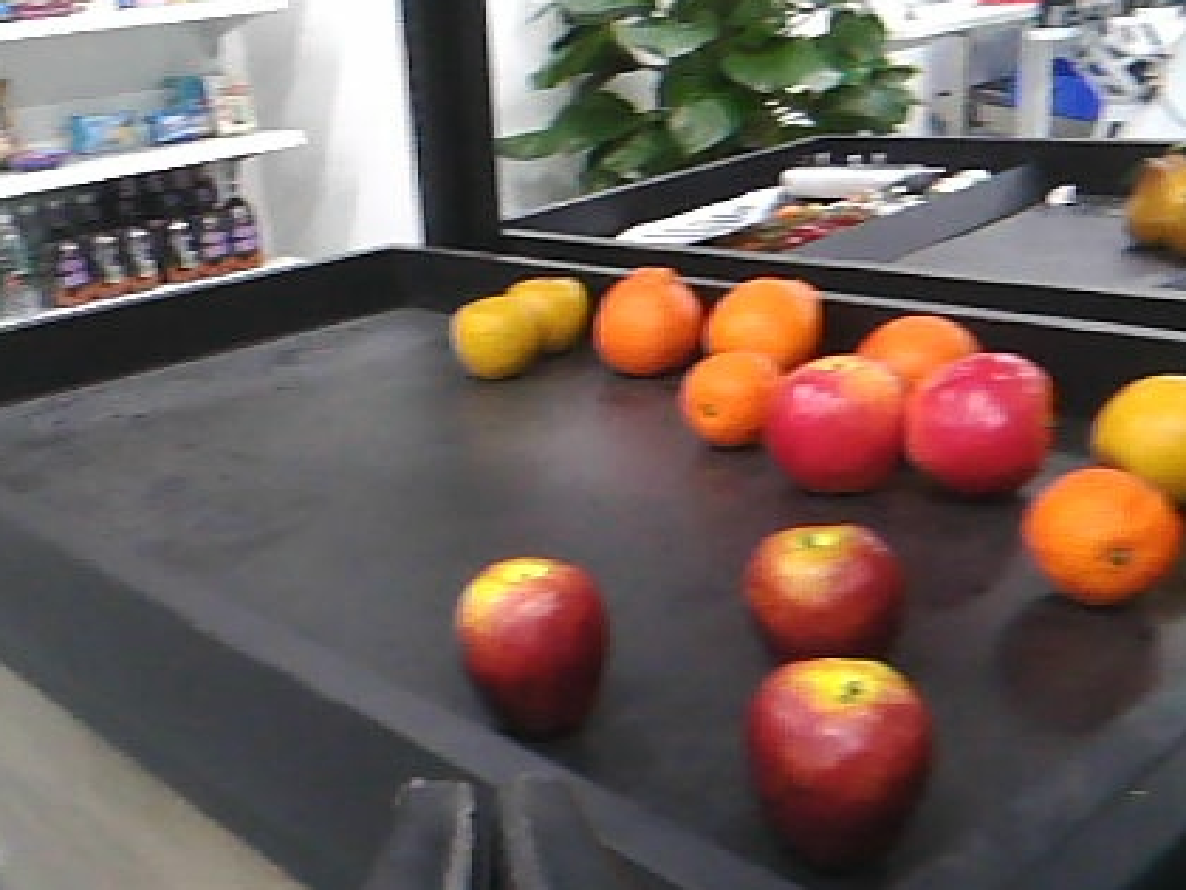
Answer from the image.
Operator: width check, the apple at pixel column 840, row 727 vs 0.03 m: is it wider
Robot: Yes.
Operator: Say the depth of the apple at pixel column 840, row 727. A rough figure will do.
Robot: Depth: 54 cm.
